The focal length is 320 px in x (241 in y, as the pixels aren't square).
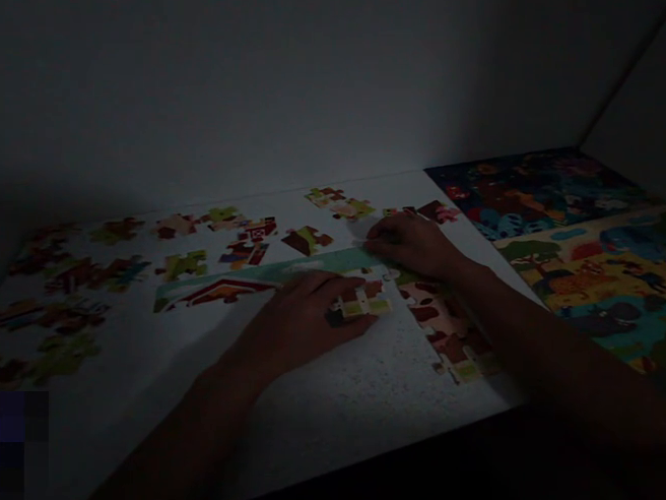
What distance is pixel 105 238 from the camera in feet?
1.624

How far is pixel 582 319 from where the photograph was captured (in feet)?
0.965

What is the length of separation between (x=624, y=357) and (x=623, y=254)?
0.592 feet

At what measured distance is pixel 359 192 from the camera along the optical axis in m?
0.508

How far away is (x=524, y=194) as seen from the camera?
456mm

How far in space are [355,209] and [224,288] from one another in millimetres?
224

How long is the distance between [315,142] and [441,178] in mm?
220

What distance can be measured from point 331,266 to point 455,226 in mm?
188

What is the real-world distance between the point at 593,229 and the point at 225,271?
494mm

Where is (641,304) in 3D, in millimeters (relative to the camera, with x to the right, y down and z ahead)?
(340, 80, 295)

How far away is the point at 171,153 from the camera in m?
0.535

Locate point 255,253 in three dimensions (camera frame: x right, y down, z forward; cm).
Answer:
(-9.6, 0.5, 43.0)

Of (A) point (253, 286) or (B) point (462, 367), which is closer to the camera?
(B) point (462, 367)

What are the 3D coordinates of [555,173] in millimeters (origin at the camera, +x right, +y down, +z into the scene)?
(384, -178, 493)

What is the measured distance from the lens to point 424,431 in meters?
0.247

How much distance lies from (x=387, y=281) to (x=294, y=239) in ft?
0.501

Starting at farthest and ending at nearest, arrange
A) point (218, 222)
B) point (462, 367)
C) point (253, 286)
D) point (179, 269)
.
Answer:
1. point (218, 222)
2. point (179, 269)
3. point (253, 286)
4. point (462, 367)

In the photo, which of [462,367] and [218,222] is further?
[218,222]

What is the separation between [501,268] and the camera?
35.3 centimetres

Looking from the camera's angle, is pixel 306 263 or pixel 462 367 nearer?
pixel 462 367

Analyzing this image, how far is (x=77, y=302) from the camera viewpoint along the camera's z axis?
41.0 centimetres

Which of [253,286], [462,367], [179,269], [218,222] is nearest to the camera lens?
[462,367]

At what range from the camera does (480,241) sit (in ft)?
1.287
